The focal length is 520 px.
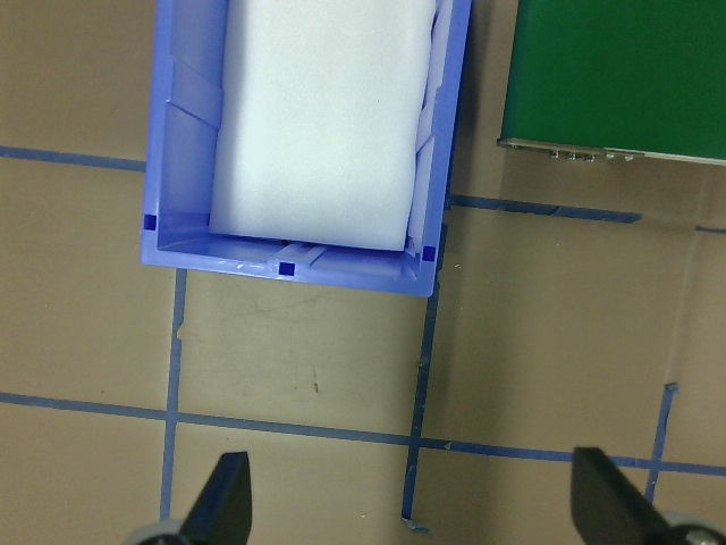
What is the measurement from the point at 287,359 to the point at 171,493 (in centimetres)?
18.5

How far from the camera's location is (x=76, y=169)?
0.49 meters

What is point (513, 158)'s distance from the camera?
48.4cm

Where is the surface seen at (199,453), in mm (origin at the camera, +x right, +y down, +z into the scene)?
(-169, 181, 525)

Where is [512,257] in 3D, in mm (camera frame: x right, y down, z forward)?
(137, -15, 496)

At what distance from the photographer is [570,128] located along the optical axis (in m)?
0.41

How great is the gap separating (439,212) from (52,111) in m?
0.38

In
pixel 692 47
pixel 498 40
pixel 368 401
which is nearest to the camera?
pixel 692 47

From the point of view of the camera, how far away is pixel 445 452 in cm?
52.1

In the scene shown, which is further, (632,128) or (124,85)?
(124,85)

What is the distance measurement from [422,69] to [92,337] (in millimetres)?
399

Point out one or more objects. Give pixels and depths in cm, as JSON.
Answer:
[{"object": "blue bin", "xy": [170, 170], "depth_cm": 37.0}]

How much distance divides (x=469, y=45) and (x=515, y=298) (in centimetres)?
23.5

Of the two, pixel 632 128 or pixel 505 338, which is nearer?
pixel 632 128

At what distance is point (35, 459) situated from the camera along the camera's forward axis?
1.737ft

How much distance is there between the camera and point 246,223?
462 mm

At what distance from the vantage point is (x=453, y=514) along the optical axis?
529 mm

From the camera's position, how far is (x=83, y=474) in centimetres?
53.1
